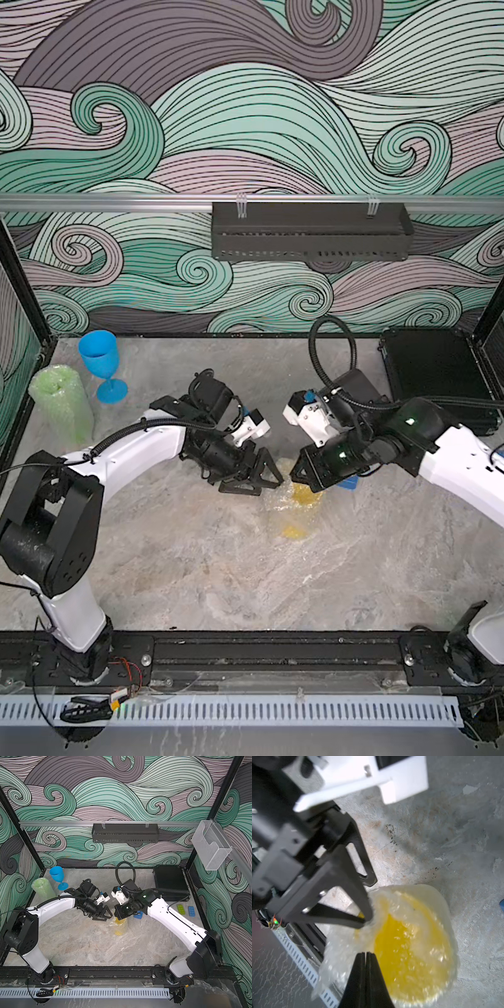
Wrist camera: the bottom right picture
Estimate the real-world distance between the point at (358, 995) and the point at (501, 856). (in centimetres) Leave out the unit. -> 27.7
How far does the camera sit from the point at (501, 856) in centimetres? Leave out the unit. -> 23.8
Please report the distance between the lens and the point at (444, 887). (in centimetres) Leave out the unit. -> 26.2
